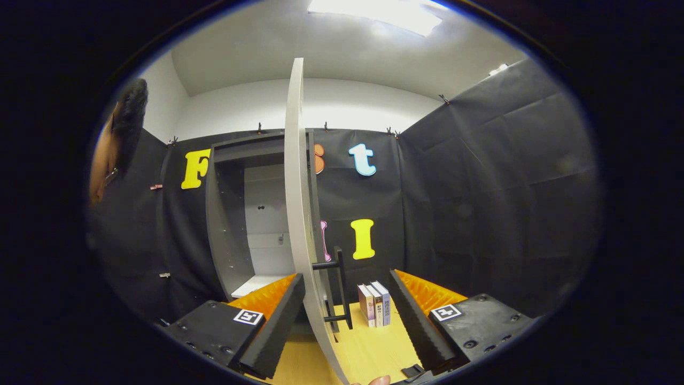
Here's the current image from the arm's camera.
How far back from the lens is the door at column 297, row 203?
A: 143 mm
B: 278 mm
A
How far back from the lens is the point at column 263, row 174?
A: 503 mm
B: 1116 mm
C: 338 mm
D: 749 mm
D
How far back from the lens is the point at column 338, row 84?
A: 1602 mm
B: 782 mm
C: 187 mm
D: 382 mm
A
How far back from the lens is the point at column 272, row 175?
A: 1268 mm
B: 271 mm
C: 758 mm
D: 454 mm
C
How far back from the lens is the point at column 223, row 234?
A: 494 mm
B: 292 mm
A
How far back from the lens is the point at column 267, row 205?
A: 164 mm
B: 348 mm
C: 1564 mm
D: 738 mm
D
